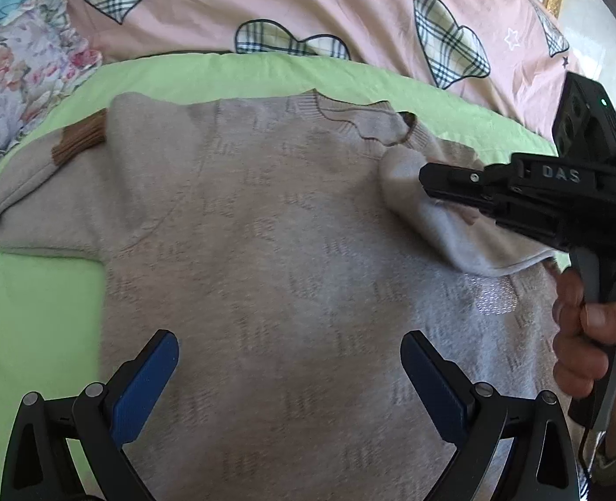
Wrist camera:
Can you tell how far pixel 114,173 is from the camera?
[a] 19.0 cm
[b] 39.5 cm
a
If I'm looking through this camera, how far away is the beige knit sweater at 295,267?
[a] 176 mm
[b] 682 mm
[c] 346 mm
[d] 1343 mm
a
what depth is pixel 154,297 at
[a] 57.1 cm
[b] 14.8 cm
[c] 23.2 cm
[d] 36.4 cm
b
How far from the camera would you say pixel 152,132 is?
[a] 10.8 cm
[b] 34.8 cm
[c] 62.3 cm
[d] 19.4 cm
d
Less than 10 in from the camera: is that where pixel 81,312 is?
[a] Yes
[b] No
a
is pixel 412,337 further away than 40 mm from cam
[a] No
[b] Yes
b
